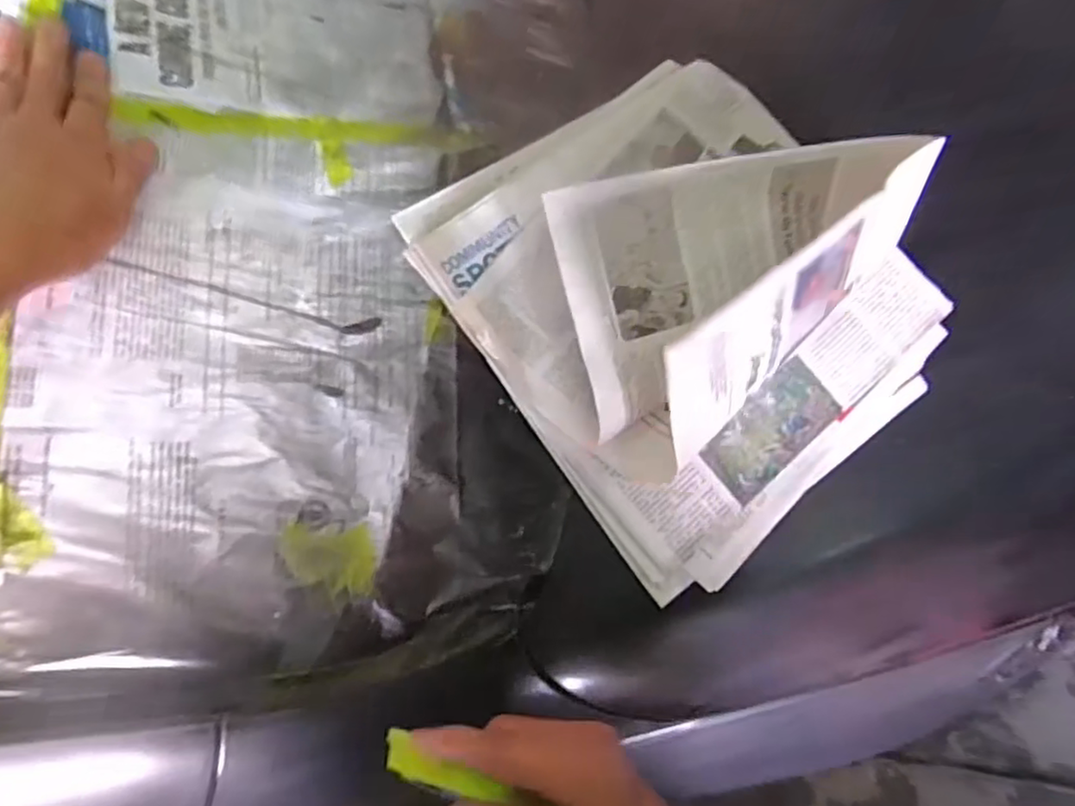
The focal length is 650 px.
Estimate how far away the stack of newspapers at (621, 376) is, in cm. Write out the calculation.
Opposite edges: (536, 433), (945, 140)
Actual span ≈ 35.9 cm
Apparent span = √((945 - 536)² + (433 - 140)²) = 503 px
Depth = focal length · actual span / apparent span = 650 · 35.9 / 503 = 46.4 cm
